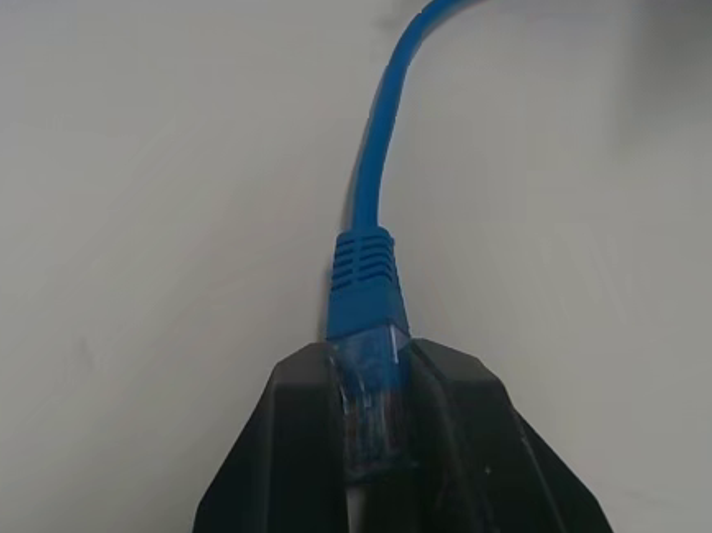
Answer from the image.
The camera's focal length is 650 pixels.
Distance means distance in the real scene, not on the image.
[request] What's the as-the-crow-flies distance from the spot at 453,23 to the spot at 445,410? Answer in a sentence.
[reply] Going straight from the spot at 453,23 to the spot at 445,410 covers 12.5 cm.
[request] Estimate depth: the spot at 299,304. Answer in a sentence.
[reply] From the look of it, the spot at 299,304 is 11.3 cm from the camera.
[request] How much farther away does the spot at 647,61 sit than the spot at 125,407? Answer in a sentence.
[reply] From the viewpoint, the spot at 647,61 is farther than the spot at 125,407 by approximately 6.9 cm.
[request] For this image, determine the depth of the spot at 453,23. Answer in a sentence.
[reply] The camera sees the spot at 453,23 at a depth of 17.0 cm.
